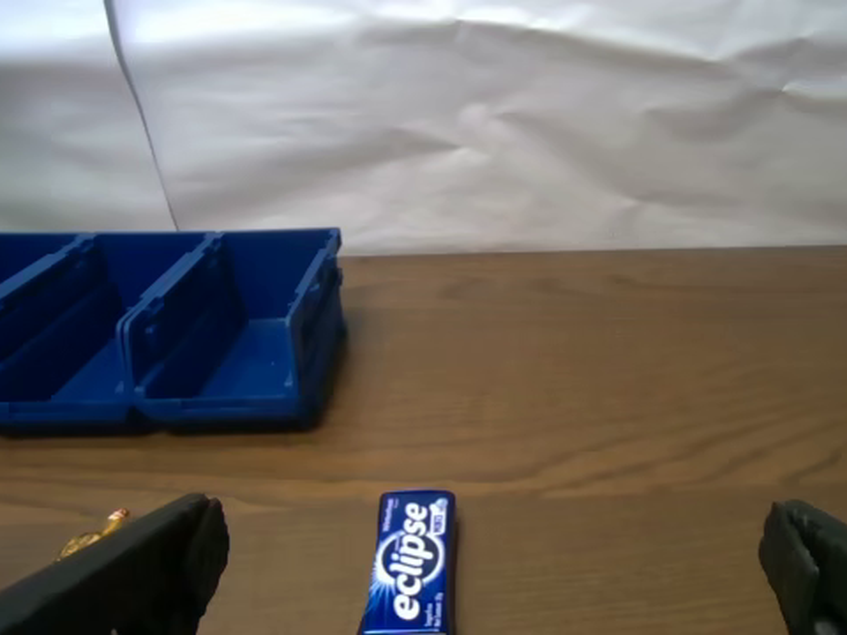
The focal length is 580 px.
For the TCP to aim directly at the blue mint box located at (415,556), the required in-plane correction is 4.1 centimetres left and 14.5 centimetres down.
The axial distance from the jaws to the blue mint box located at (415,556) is 10.8 centimetres.
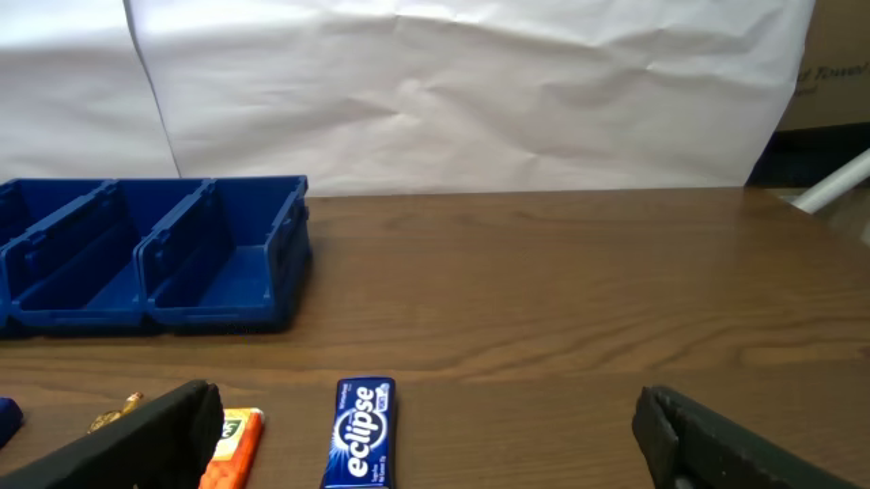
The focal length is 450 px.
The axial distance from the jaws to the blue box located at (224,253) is 32.6 centimetres.
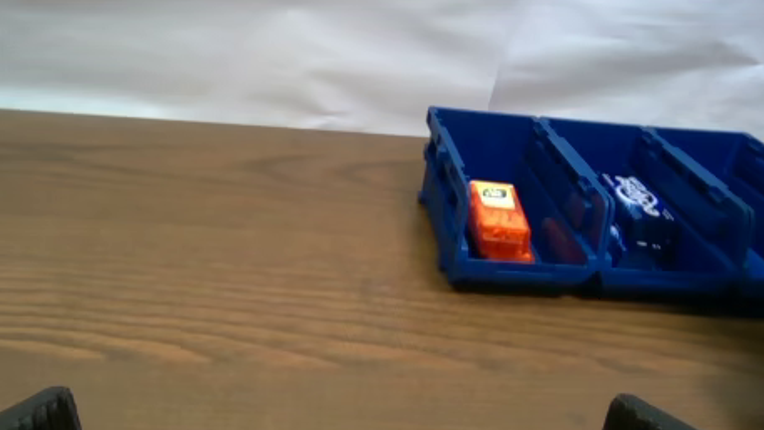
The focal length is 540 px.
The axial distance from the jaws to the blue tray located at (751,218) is 27.4 centimetres.
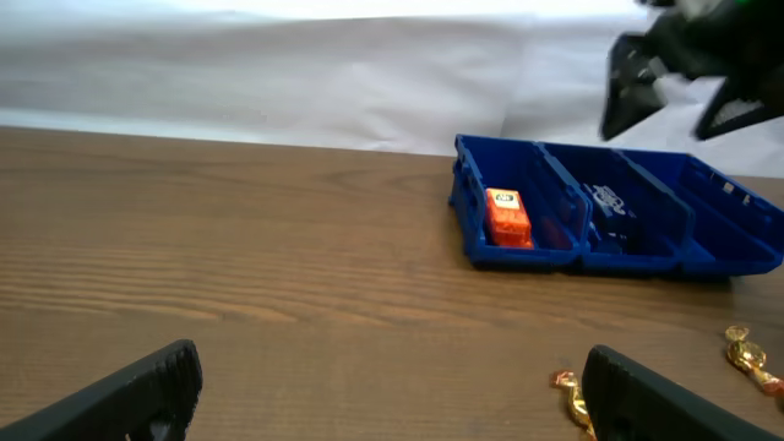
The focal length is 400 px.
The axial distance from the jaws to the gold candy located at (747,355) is 18.0 centimetres.
